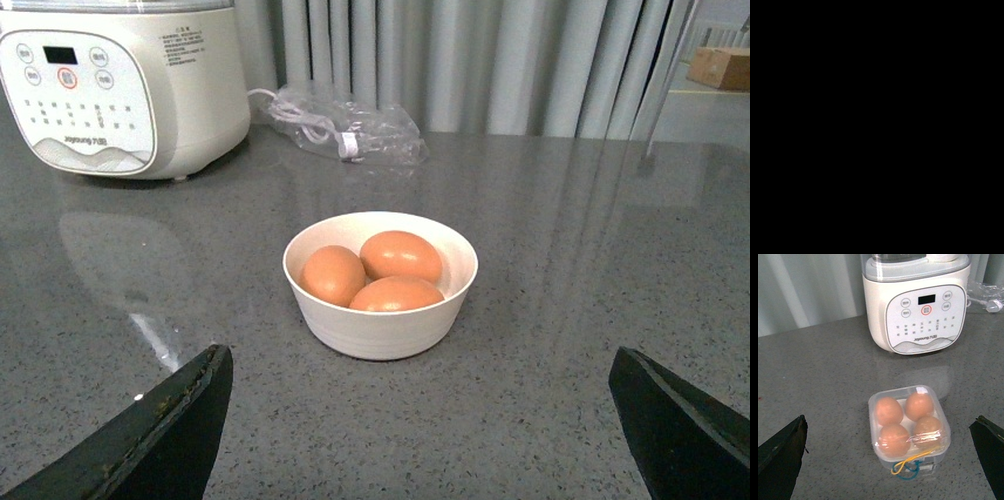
The white appliance @ (917,303) is positioned to the gripper's right.
For the arm to point straight at the egg @ (894,438), its up/down shift in the gripper's own frame is 0.12 meters down.
The left/right gap between the gripper fingers and the egg @ (894,438) measures 0.02 meters right.
